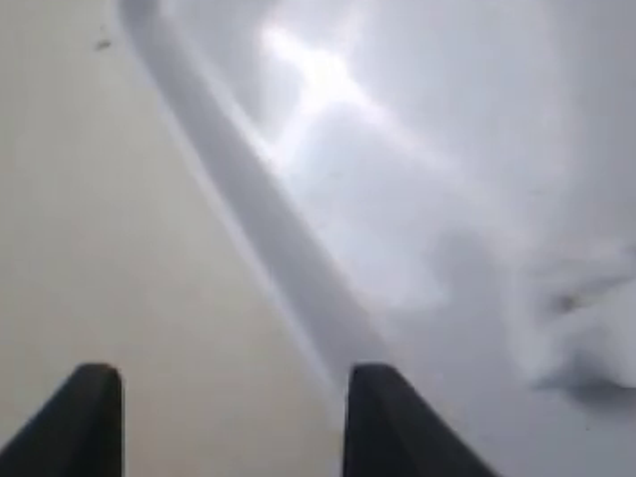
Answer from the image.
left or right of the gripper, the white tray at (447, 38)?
Right
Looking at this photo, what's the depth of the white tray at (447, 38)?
201 mm
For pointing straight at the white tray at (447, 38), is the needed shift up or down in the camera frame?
Up
